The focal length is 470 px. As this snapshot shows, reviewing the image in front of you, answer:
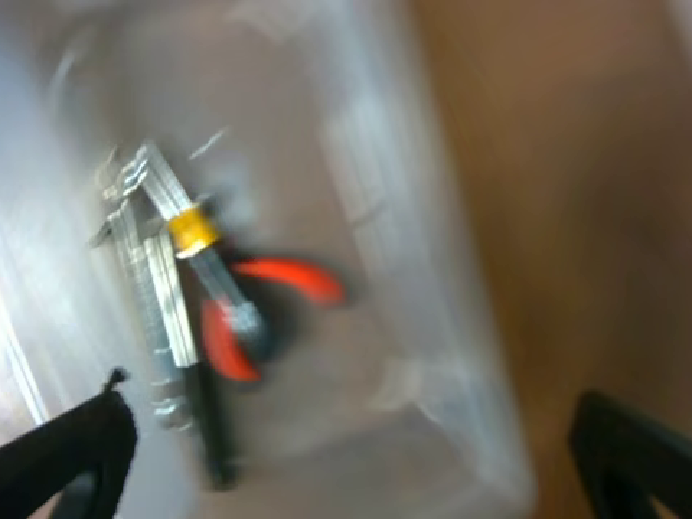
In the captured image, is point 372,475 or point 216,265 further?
point 372,475

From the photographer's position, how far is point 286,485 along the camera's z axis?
0.993ft

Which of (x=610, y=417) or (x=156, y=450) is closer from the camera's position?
(x=610, y=417)

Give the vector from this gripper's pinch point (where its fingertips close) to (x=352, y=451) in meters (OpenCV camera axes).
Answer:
(0.004, 0.091, 0.211)

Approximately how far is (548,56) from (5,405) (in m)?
0.40

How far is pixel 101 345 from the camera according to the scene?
28.2 cm

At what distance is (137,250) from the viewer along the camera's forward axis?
279mm

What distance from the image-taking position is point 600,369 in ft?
1.05

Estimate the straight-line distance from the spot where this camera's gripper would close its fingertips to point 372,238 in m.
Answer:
0.20

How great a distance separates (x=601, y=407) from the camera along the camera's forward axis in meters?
0.08

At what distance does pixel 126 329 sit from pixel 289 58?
190 mm

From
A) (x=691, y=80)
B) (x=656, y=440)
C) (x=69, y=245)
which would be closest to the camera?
(x=656, y=440)

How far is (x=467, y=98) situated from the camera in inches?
11.55

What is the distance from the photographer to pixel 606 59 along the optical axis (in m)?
0.30

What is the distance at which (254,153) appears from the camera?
0.28 m

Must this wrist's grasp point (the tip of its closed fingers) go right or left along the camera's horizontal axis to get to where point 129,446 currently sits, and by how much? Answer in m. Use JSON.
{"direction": "left", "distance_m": 0.045}

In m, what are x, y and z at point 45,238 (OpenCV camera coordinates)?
(-0.176, -0.012, 0.273)

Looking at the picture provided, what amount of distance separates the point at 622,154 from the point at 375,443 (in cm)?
25.1

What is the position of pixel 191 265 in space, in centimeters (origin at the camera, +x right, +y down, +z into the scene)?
(-9.3, 0.4, 28.2)

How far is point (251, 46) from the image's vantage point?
27.6 centimetres

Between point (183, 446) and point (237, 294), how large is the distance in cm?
10.2

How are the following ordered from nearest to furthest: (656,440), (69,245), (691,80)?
(656,440), (69,245), (691,80)

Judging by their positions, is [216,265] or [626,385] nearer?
[216,265]

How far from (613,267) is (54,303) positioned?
357mm

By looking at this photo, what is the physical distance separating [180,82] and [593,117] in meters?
0.26

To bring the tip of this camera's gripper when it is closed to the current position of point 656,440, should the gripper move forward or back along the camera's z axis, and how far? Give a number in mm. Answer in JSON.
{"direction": "back", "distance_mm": 23}

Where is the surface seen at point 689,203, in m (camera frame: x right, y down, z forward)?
(0.236, -0.038, 0.316)
